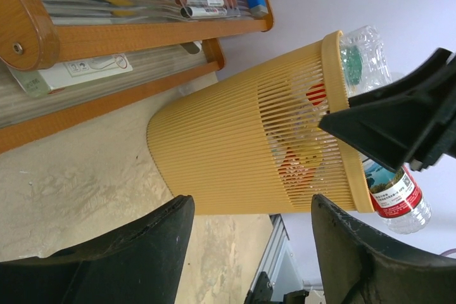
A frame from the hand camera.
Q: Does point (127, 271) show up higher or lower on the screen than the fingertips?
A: lower
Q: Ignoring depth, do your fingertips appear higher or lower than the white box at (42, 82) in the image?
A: lower
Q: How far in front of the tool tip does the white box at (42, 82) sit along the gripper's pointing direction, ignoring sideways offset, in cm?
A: about 13 centimetres
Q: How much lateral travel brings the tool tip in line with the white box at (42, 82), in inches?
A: 8 inches left
